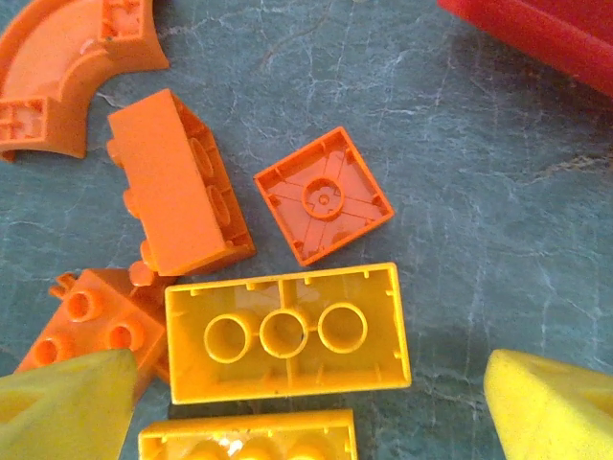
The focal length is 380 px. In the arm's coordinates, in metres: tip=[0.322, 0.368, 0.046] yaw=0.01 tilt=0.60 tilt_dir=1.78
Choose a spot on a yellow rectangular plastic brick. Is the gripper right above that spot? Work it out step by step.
Yellow rectangular plastic brick: at (286, 331)
Spot straight below the gripper: (316, 360)
Gap right in the image ~ -0.009 m
Gap up in the image ~ 0.008 m
Image right, in the arm's axes = (cos(yaw), sin(yaw)) = (cos(0.01), sin(0.01)) = (1.000, 0.010)
Image up, in the arm's axes = (-sin(yaw), cos(yaw)) = (-0.010, 1.000)
Move = gap right * image right + gap up * image up = -0.009 * (1.000, 0.010) + 0.008 * (-0.010, 1.000) = (-0.009, 0.008) m
Goal = tip + move = (0.322, 0.368) + (-0.009, 0.008) = (0.313, 0.376) m
Distance to move = sqrt((-0.009)**2 + 0.008**2) = 0.012 m
Lined up (within 0.02 m)? 0.012 < 0.02, so yes
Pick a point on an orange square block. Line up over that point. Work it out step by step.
Orange square block: at (324, 196)
Spot straight below the gripper: (316, 360)
Gap right in the image ~ 0.001 m
Gap up in the image ~ 0.048 m
Image right, in the arm's axes = (cos(yaw), sin(yaw)) = (cos(0.01), sin(0.01)) = (1.000, 0.010)
Image up, in the arm's axes = (-sin(yaw), cos(yaw)) = (-0.010, 1.000)
Move = gap right * image right + gap up * image up = 0.001 * (1.000, 0.010) + 0.048 * (-0.010, 1.000) = (0.001, 0.048) m
Goal = tip + move = (0.322, 0.368) + (0.001, 0.048) = (0.323, 0.416) m
Distance to move = sqrt(0.001**2 + 0.048**2) = 0.048 m
Lined up before moving (within 0.02 m)? 0.048 >= 0.02, so no
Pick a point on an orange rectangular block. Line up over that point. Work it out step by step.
Orange rectangular block: at (176, 196)
Spot straight below the gripper: (316, 360)
Gap right in the image ~ -0.036 m
Gap up in the image ~ 0.044 m
Image right, in the arm's axes = (cos(yaw), sin(yaw)) = (cos(0.01), sin(0.01)) = (1.000, 0.010)
Image up, in the arm's axes = (-sin(yaw), cos(yaw)) = (-0.010, 1.000)
Move = gap right * image right + gap up * image up = -0.036 * (1.000, 0.010) + 0.044 * (-0.010, 1.000) = (-0.036, 0.044) m
Goal = tip + move = (0.322, 0.368) + (-0.036, 0.044) = (0.286, 0.412) m
Distance to move = sqrt((-0.036)**2 + 0.044**2) = 0.057 m
Lined up before moving (within 0.02 m)? 0.057 >= 0.02, so no
